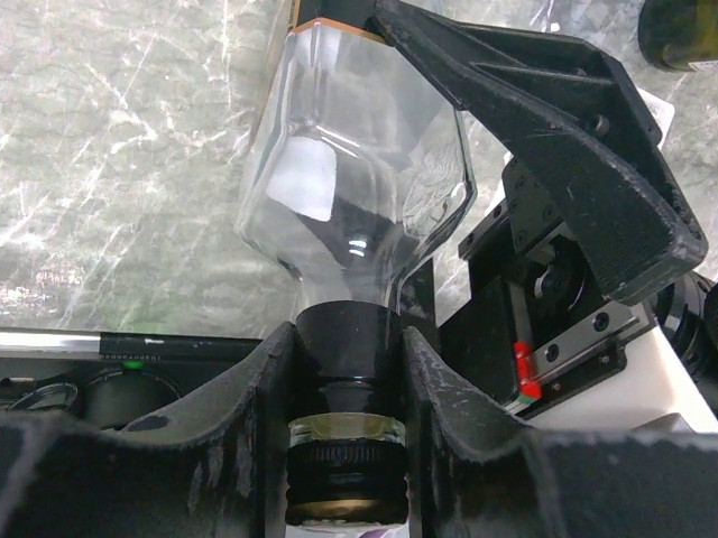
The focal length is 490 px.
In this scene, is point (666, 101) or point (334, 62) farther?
point (666, 101)

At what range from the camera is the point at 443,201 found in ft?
0.49

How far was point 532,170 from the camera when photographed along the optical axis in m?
0.14

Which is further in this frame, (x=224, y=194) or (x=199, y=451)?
(x=224, y=194)

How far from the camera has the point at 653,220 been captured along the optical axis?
0.11m

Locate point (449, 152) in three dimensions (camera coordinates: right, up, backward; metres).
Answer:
(0.029, 0.037, -0.153)

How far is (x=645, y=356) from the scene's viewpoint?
13.8cm

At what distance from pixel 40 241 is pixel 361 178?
0.678 ft

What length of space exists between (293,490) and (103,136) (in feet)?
0.73

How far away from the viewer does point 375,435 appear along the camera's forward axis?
0.393ft

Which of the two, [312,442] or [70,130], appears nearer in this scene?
[312,442]

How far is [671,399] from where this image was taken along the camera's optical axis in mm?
132

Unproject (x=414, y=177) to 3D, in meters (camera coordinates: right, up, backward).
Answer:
(0.017, 0.028, -0.150)

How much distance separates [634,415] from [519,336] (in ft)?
0.14

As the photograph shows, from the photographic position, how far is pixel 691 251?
0.11 m

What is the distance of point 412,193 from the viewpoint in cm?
14.9

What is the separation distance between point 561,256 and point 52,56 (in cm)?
25.4
